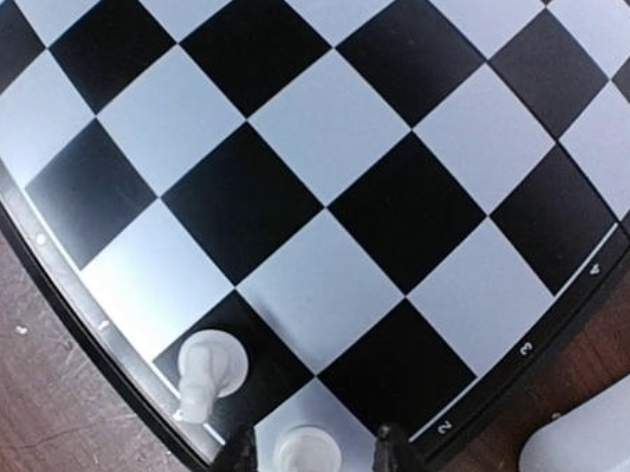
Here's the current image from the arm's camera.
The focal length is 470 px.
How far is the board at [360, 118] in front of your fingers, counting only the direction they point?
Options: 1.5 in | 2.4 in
2.4 in
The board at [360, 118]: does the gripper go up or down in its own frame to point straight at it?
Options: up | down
up
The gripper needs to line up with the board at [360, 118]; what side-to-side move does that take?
0.5 in right
